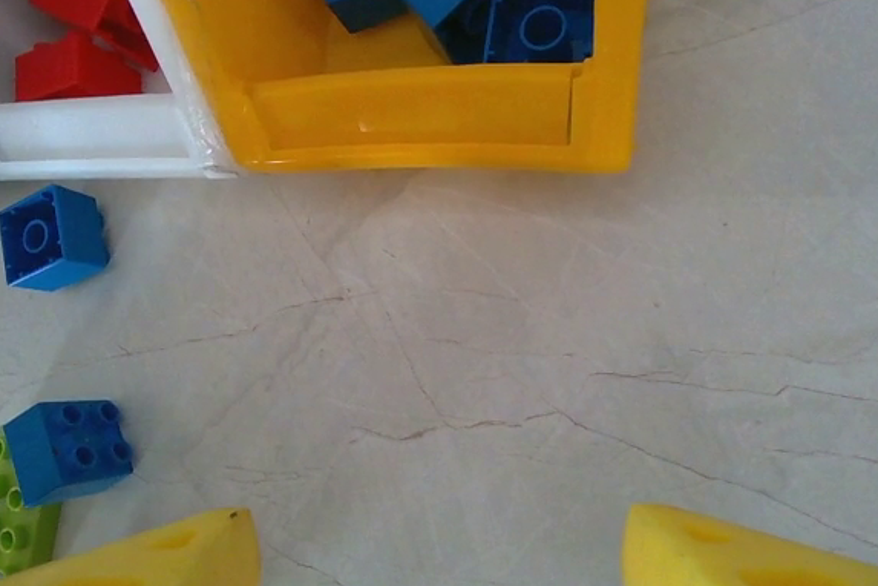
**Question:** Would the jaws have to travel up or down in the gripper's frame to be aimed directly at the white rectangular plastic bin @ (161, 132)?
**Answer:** In the gripper's own frame, pointing straight at the white rectangular plastic bin @ (161, 132) requires the gripper to move up.

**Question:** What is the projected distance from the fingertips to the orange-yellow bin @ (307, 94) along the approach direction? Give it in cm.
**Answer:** It's 11.0 cm.

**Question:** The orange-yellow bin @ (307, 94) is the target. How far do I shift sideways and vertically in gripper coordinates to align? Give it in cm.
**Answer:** To line the gripper up with the orange-yellow bin @ (307, 94) in its own frame, it should move 3.6 cm left and 5.2 cm up.

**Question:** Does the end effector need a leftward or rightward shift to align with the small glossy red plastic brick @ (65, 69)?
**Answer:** Left for the small glossy red plastic brick @ (65, 69).

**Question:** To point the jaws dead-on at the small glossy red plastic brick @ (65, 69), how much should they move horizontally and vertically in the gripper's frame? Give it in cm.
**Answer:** The sideways and vertical offset from the gripper's axis to the small glossy red plastic brick @ (65, 69) is 13.6 cm left and 5.5 cm up.

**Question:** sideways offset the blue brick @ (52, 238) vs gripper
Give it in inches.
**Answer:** That's 5.8 in left.

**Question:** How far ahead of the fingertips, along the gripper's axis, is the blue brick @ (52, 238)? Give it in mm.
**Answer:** 151 mm along the approach axis.

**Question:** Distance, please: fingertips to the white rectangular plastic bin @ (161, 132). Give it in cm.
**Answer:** Estimated at 16.2 cm.

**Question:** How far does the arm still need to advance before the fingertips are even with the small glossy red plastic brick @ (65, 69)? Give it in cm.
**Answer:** That'd be 16.8 cm.

